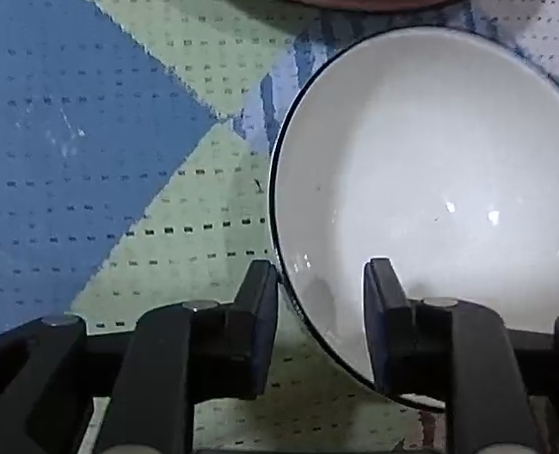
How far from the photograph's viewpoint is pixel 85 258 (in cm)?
21.6

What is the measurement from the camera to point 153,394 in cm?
7.9

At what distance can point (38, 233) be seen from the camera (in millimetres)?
214

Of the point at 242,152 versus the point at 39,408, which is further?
the point at 242,152

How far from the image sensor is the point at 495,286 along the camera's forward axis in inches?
7.91

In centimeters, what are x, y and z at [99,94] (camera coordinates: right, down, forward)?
(-6.7, -4.8, 22.8)

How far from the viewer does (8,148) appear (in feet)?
0.71

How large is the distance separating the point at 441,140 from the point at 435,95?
0.01 m

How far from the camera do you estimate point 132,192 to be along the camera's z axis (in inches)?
8.83

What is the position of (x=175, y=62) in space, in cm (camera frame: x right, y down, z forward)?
(-4.0, -6.2, 23.8)

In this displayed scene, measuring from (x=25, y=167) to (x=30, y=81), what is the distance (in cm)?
3.3

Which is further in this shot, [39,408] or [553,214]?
[553,214]

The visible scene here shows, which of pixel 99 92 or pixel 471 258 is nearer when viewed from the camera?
pixel 471 258

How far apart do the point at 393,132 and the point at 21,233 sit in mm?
130

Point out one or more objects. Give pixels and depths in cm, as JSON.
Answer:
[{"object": "bowl", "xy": [445, 198], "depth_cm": 20.6}]

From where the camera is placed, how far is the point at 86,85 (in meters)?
0.23

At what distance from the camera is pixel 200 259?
225mm

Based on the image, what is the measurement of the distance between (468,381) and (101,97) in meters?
0.19
